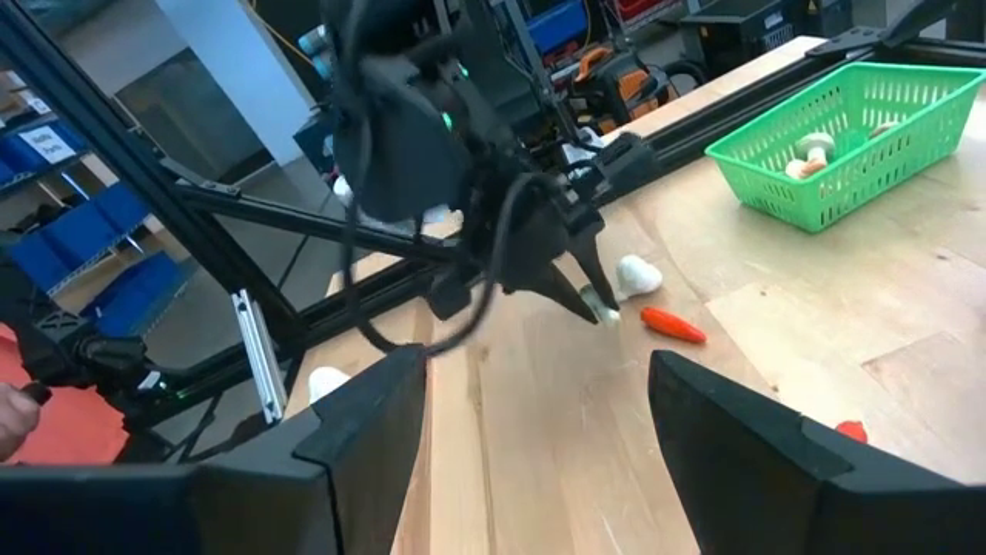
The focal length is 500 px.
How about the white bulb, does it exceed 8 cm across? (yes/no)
No.
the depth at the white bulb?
39.9 cm.
